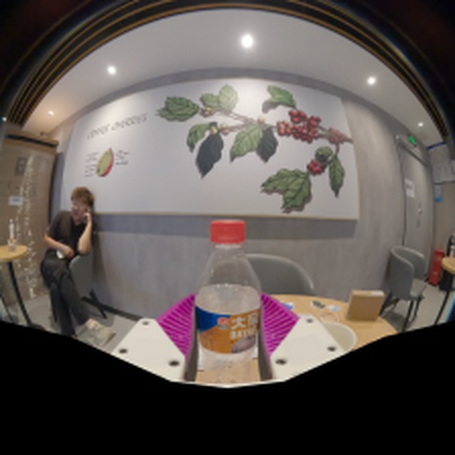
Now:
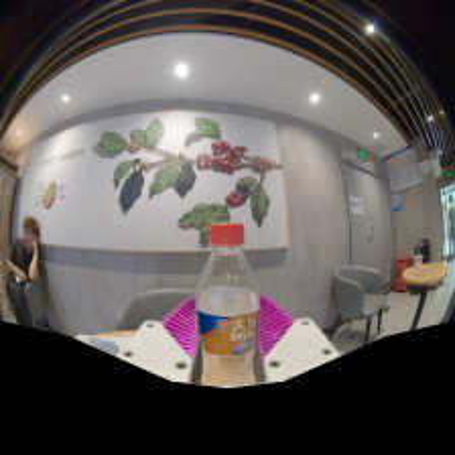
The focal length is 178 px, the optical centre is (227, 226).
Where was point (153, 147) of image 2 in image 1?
[228, 111]
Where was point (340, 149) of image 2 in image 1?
[395, 131]
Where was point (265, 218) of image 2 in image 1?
[341, 188]
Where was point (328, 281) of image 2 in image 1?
[385, 258]
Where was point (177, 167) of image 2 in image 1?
[258, 132]
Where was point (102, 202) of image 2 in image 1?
[176, 165]
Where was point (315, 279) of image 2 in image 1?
[376, 254]
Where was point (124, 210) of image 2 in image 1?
[203, 172]
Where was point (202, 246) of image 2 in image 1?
[285, 212]
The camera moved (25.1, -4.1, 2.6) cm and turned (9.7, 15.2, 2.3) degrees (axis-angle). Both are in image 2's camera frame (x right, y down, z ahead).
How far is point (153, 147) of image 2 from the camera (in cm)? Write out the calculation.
Match in image 1: (228, 111)
Lens distortion: too large to triangulate
Estimated depth ≈ 123.2 cm
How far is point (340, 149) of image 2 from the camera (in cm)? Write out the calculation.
Match in image 1: (395, 131)
Lens distortion: too large to triangulate
Estimated depth ≈ 184.8 cm
